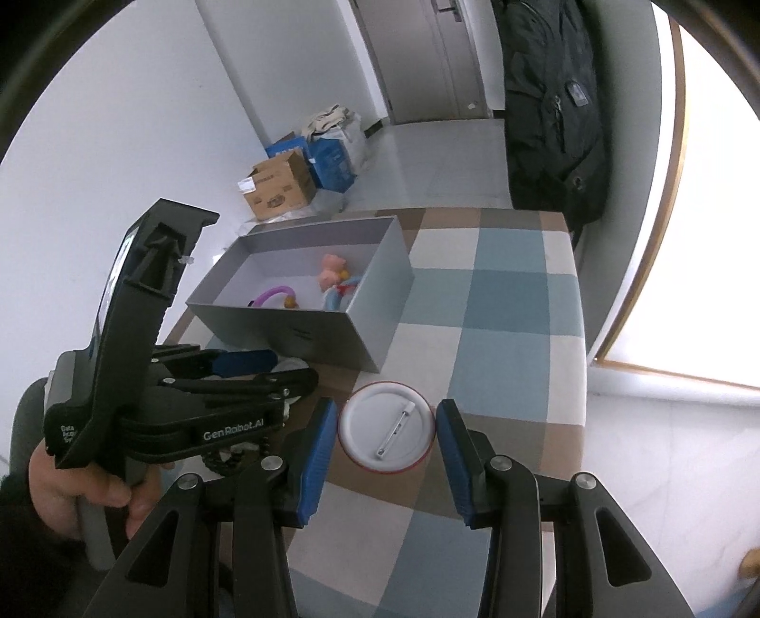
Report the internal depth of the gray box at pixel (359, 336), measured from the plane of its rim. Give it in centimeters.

6.0 cm

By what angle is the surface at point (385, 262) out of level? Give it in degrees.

89 deg

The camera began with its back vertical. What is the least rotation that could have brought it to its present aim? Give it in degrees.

45 deg

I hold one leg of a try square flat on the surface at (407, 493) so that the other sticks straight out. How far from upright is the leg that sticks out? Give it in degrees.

0 deg

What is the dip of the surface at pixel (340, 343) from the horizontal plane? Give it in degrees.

90 deg

